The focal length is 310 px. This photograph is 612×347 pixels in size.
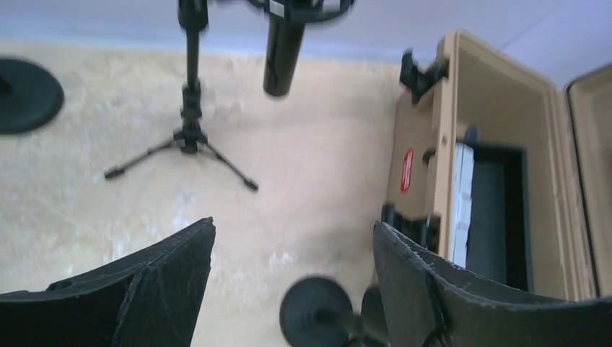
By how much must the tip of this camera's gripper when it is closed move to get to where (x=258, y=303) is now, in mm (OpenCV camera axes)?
(-65, 151, 277)

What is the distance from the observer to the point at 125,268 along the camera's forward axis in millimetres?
85

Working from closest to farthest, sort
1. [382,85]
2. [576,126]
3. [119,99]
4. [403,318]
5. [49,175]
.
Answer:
[403,318]
[49,175]
[119,99]
[576,126]
[382,85]

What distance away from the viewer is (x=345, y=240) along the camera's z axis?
1.645 feet

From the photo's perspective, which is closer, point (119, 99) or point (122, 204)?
point (122, 204)

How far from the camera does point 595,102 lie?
510mm

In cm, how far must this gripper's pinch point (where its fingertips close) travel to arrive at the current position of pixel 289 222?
33.5

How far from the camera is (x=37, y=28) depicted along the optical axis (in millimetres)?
441

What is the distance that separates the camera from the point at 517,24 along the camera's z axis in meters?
0.694

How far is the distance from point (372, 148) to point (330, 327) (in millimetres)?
314

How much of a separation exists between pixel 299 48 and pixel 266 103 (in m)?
0.222

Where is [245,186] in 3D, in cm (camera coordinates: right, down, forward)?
(-9.9, 1.5, 47.2)

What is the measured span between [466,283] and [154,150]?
45.0 centimetres

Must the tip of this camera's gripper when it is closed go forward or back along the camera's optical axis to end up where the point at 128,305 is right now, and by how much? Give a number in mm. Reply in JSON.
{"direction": "back", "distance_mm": 73}

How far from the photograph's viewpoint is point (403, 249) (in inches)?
4.19

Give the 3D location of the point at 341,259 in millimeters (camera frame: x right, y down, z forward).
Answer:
(47, 131, 488)

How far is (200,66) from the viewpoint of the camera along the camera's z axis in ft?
1.671

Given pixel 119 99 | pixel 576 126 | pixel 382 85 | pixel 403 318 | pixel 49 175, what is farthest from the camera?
pixel 382 85

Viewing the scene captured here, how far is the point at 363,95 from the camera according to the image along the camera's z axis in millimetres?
614

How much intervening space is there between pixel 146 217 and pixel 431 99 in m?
0.448

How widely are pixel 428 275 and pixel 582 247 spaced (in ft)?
1.617

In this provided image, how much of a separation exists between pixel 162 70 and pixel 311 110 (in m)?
0.250

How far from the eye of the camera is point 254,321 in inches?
16.40

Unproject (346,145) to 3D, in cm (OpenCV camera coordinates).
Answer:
(6.4, -5.5, 56.2)

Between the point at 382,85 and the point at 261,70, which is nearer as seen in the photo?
the point at 261,70

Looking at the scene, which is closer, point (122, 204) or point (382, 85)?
point (122, 204)

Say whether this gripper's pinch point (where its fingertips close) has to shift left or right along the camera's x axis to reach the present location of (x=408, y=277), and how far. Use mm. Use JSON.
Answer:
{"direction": "right", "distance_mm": 39}
